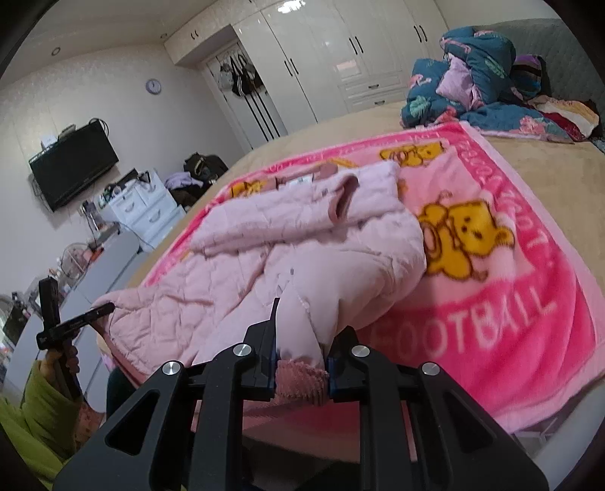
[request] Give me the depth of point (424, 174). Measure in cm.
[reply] 46.1 centimetres
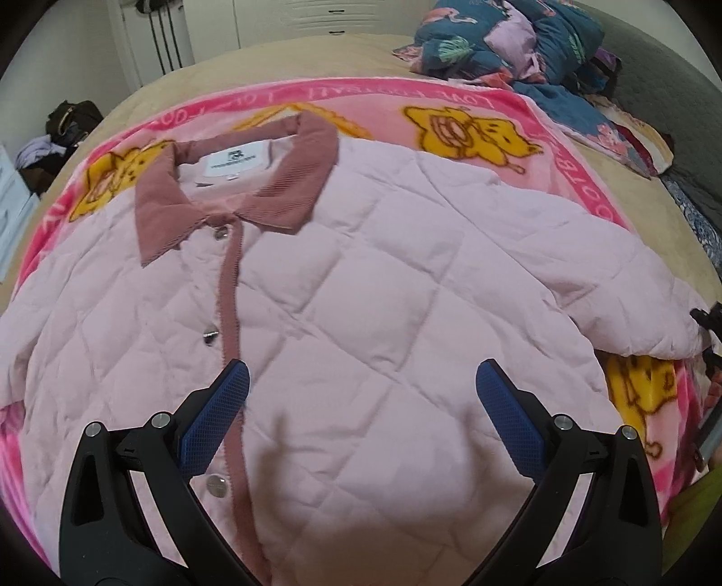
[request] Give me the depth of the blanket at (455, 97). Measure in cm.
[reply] 42.8 centimetres
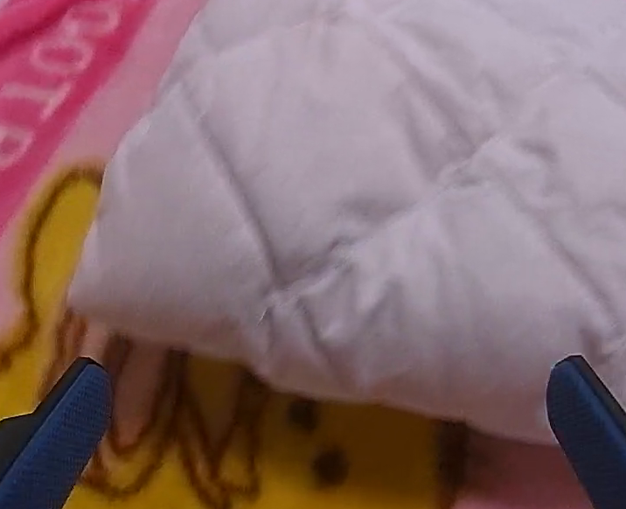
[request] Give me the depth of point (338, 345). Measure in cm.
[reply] 14.3 centimetres
